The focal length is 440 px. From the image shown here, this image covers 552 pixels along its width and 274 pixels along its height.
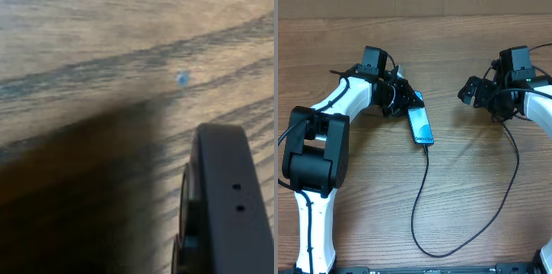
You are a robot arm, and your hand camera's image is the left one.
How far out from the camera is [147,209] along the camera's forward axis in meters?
0.101

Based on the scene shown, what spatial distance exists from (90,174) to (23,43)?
3.0cm

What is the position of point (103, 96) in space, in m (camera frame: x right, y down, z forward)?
(-0.006, -0.007, 0.079)

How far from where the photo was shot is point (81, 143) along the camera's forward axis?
80mm

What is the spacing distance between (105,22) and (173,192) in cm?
4.8

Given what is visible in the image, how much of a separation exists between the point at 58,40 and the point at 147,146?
3.3 centimetres

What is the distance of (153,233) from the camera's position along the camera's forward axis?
0.107 meters

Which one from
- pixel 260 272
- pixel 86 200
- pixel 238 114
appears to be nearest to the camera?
pixel 260 272

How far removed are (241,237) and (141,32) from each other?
4.1cm

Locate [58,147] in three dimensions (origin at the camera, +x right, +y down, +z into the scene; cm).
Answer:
(-1.3, 0.2, 7.6)

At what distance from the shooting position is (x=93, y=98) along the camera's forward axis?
7.8 cm

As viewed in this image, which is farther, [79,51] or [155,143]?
[155,143]

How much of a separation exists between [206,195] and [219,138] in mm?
20

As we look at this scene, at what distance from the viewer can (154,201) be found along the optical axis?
10.2 cm

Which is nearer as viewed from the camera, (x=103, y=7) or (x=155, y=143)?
(x=103, y=7)

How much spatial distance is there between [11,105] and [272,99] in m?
0.079

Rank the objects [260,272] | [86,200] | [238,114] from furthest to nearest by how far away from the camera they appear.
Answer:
[238,114] > [86,200] > [260,272]

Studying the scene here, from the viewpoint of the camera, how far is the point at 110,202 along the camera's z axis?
0.091 metres

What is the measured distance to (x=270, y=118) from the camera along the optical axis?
126 millimetres

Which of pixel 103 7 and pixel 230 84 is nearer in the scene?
pixel 103 7

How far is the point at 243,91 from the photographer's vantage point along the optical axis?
0.110 metres

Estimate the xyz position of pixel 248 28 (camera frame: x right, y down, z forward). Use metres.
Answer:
(0.026, -0.026, 0.101)

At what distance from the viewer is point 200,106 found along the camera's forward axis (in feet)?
0.327
